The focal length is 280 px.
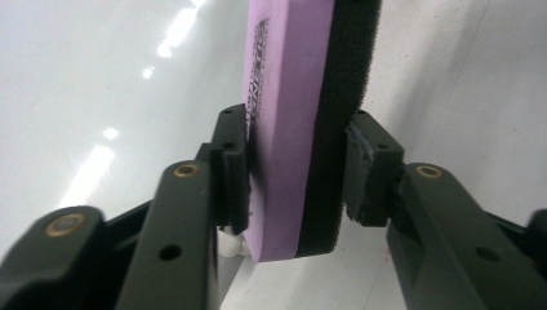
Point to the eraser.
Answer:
(293, 129)

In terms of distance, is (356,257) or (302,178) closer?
(302,178)

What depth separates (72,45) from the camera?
0.368 m

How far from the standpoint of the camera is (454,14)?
0.186 metres

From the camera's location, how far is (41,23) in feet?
1.208

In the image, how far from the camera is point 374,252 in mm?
151

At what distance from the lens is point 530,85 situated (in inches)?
5.77

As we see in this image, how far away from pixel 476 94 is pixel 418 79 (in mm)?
35

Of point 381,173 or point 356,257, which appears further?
point 356,257

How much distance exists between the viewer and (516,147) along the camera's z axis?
138 millimetres

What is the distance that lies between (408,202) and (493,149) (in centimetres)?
10.9

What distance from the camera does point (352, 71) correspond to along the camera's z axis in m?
0.088

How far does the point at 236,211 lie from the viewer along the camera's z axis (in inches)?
3.27

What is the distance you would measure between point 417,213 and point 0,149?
1.575ft

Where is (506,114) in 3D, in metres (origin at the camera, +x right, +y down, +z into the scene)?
(0.123, -0.022, 0.147)

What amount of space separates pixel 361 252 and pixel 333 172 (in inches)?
3.18

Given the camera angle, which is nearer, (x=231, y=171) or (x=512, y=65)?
(x=231, y=171)

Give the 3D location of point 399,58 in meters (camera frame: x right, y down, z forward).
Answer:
(0.088, -0.067, 0.195)
